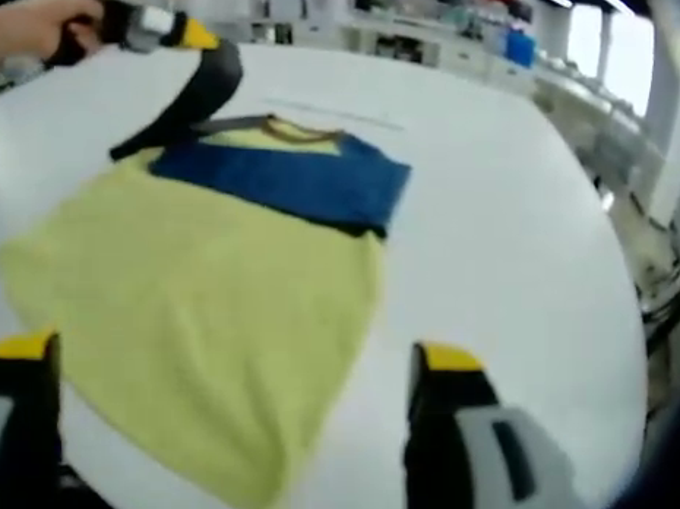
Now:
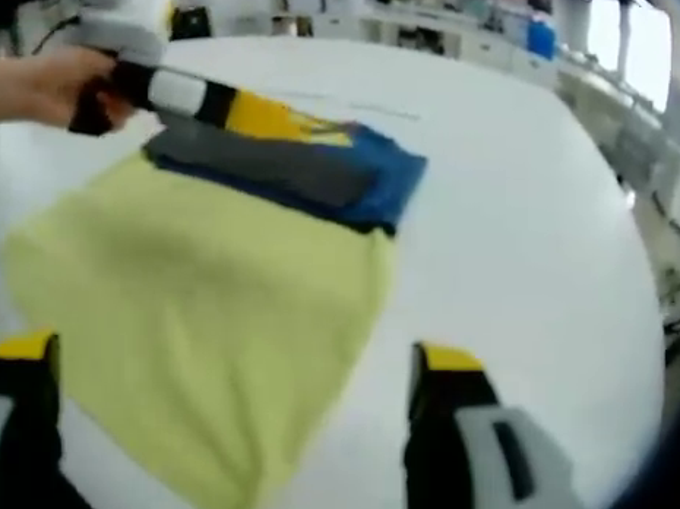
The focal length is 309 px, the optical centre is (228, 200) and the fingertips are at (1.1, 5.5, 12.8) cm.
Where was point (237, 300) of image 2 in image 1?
[239, 300]
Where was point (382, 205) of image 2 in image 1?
[371, 210]
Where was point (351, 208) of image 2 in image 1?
[342, 213]
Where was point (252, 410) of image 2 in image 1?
[266, 401]
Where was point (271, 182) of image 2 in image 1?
[264, 188]
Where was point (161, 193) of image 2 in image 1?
[157, 199]
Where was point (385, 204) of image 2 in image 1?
[374, 209]
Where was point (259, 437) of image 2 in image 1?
[278, 425]
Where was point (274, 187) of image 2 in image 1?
[267, 193]
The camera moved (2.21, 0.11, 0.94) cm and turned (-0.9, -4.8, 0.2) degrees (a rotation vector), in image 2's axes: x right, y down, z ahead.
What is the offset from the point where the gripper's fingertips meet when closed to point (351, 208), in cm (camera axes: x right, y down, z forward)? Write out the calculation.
Same point in image 1: (342, 213)
Lens distortion: small
Without the rotation = (342, 213) rotated by (0.9, 4.8, -0.2) degrees = (372, 208)
Parallax in x = 372 - 351 = 21 px
Pixels from centre = 372 - 228 = 144 px
Depth = (focal length × move right - pixels from centre × move ahead) / parallax = (309 × 2.21 - 144 × 0.94) / 21 = (682.89 - 135.36) / 21 = 547.53 / 21 = 26.1 cm
Right of the camera ≈ 11.0 cm
Down from the camera ≈ 0.7 cm
Offset = (right, down, depth) - fingertips = (11.0, 0.7, 26.1) - (1.1, 5.5, 12.8) = (9.9, -4.8, 13.3) cm
Between the fingers? no
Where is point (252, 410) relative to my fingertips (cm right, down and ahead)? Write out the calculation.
Same point in image 1: (266, 401)
Lens distortion: noticeable, but triangulation still works here
Without the rotation = (266, 401) rotated by (0.9, 4.8, -0.2) degrees = (293, 397)
Parallax in x = 293 - 252 = 41 px
Pixels from centre = 293 - 228 = 65 px
Depth = (focal length × move right - pixels from centre × move ahead) / parallax = (309 × 2.21 - 65 × 0.94) / 41 = (682.89 - 61.1) / 41 = 621.79 / 41 = 15.2 cm
Right of the camera ≈ 1.4 cm
Down from the camera ≈ 12.4 cm
Offset = (right, down, depth) - fingertips = (1.4, 12.4, 15.2) - (1.1, 5.5, 12.8) = (0.3, 6.9, 2.4) cm
Between the fingers? no
